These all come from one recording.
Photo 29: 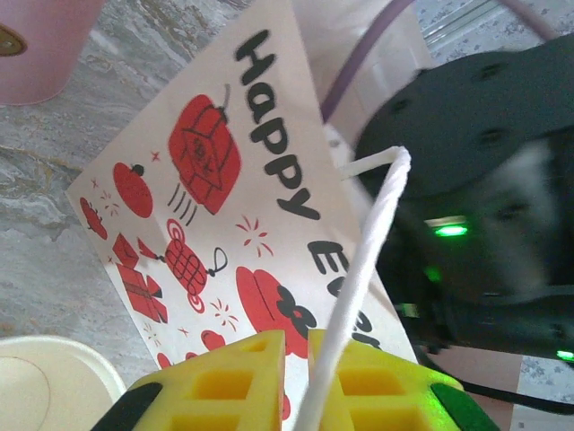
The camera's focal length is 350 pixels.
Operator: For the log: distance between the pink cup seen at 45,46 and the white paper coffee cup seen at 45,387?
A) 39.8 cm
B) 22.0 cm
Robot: B) 22.0 cm
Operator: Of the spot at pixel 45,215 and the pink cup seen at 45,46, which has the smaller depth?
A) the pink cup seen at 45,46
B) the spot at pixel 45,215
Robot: A) the pink cup seen at 45,46
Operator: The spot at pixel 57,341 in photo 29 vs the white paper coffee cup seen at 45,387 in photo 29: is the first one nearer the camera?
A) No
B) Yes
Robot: B) Yes
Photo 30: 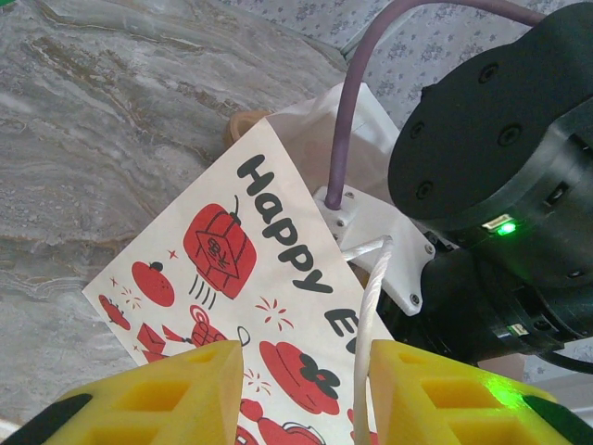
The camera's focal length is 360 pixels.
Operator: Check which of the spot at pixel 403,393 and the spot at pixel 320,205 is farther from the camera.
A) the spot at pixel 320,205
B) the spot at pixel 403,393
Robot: A) the spot at pixel 320,205
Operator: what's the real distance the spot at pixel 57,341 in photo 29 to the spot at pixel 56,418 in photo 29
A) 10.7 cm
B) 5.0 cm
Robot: A) 10.7 cm
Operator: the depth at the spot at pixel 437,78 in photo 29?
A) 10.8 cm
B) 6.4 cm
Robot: A) 10.8 cm
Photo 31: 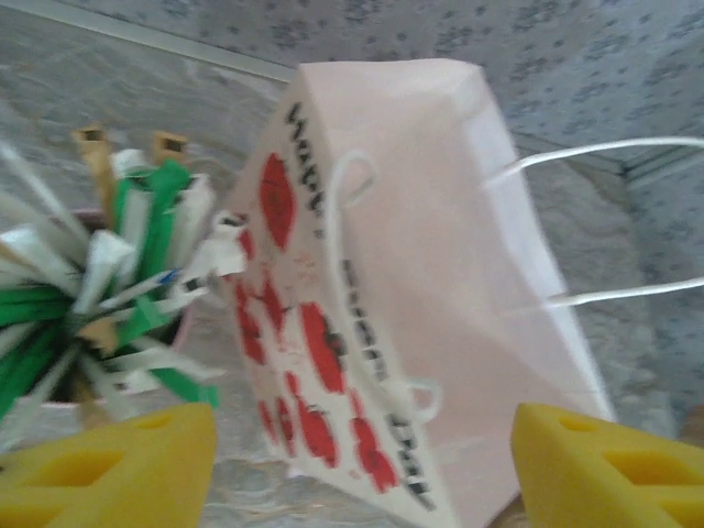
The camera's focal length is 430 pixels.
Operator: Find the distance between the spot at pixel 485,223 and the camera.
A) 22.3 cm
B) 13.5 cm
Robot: A) 22.3 cm
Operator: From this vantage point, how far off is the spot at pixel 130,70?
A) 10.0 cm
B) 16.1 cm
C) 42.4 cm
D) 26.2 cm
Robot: C) 42.4 cm
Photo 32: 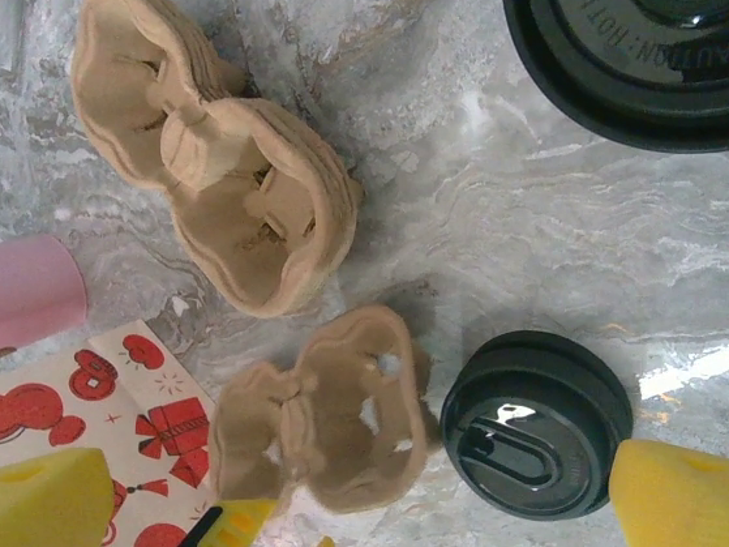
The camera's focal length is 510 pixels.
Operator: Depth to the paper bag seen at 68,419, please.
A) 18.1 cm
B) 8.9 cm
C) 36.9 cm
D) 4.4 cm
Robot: C) 36.9 cm
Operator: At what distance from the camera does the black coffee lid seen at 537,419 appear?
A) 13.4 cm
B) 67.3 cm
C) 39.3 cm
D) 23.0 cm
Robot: D) 23.0 cm
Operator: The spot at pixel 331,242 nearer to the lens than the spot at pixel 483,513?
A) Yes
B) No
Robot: A) Yes
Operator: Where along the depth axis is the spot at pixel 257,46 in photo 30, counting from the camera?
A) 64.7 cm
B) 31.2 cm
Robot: A) 64.7 cm
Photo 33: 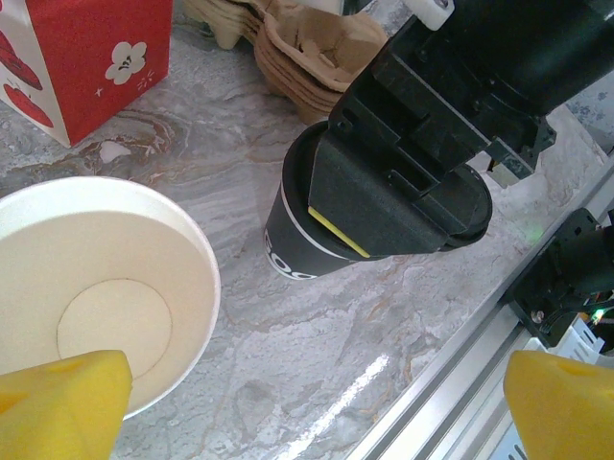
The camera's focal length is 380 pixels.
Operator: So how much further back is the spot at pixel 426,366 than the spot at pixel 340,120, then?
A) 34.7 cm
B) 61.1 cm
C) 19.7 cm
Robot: C) 19.7 cm
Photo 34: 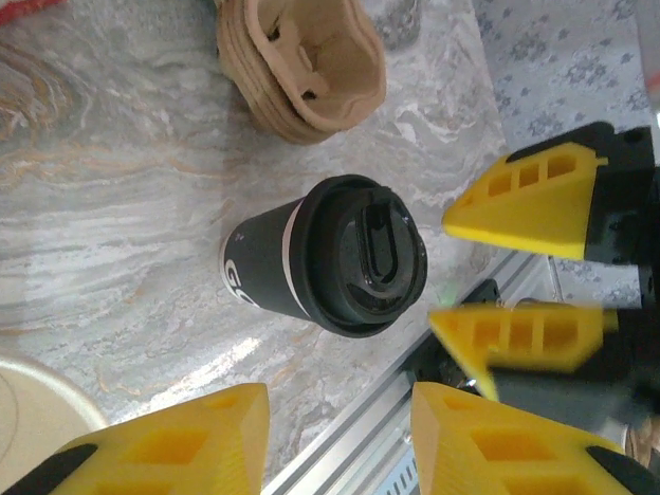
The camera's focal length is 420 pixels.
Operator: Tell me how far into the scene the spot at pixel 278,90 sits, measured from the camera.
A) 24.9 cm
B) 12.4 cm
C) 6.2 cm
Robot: A) 24.9 cm
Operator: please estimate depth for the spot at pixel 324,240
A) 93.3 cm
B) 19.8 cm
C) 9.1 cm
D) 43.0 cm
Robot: B) 19.8 cm
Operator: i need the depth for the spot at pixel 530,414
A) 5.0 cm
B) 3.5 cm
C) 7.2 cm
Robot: C) 7.2 cm
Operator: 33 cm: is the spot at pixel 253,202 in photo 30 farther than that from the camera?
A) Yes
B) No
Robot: B) No
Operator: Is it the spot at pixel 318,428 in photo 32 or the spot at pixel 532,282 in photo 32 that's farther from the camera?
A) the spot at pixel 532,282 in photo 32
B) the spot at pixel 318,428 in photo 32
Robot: B) the spot at pixel 318,428 in photo 32
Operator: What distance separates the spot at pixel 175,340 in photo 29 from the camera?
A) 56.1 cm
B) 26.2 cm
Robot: B) 26.2 cm
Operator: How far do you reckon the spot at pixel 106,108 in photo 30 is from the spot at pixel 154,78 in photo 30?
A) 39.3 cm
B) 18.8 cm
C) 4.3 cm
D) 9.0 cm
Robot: D) 9.0 cm
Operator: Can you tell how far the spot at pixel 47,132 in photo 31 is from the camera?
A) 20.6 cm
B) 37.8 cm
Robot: B) 37.8 cm
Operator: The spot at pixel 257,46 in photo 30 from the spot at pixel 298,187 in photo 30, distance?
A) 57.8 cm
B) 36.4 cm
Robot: A) 57.8 cm
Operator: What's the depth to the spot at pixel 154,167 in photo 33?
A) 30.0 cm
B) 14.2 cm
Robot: A) 30.0 cm
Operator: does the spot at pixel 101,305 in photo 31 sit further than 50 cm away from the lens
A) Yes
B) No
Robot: B) No
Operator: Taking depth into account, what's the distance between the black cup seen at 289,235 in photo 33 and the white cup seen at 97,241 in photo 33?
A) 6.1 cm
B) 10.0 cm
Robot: B) 10.0 cm
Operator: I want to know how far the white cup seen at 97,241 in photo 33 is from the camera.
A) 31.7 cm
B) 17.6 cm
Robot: B) 17.6 cm
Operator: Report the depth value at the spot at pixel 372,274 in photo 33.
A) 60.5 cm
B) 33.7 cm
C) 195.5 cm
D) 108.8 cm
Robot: B) 33.7 cm
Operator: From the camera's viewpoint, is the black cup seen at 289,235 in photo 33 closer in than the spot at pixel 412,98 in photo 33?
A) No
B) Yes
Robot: A) No
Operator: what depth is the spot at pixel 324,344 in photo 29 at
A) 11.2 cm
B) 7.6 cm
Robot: B) 7.6 cm
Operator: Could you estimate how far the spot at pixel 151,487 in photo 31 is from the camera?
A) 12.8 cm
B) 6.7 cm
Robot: B) 6.7 cm
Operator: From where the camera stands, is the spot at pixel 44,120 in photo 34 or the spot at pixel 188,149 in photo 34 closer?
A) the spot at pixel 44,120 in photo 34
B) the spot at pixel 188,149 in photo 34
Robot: A) the spot at pixel 44,120 in photo 34
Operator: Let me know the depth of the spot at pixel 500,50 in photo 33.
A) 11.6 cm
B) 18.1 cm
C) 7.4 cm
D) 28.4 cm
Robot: A) 11.6 cm
